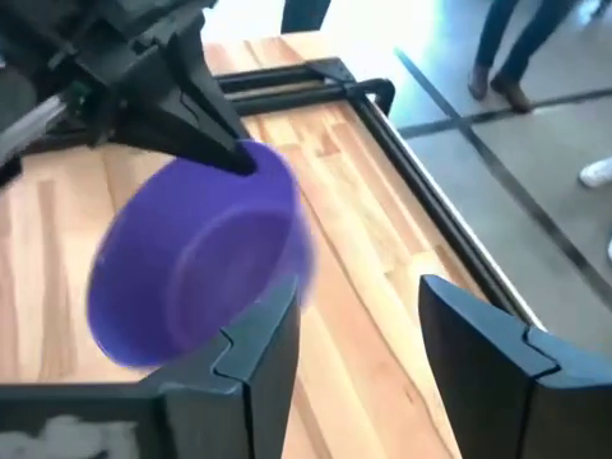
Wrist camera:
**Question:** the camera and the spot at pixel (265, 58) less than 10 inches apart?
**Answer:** No

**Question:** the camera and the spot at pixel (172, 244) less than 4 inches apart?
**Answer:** No

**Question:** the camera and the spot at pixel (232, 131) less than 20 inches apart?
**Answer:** Yes

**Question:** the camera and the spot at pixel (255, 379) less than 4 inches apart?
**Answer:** Yes

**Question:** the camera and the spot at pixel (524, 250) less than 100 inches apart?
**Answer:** Yes

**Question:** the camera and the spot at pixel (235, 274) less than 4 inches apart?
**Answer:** No

